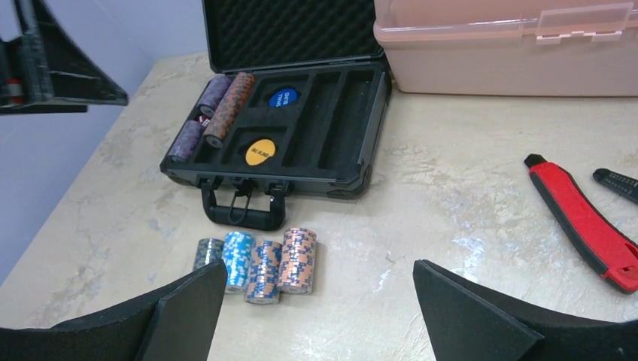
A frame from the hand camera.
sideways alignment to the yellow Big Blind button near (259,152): 8.9 cm left
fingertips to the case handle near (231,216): 32.9 cm
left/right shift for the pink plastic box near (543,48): 23.9 cm right
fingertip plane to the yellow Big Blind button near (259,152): 30.4 cm
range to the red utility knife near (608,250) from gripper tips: 29.1 cm
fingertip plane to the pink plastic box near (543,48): 26.5 cm
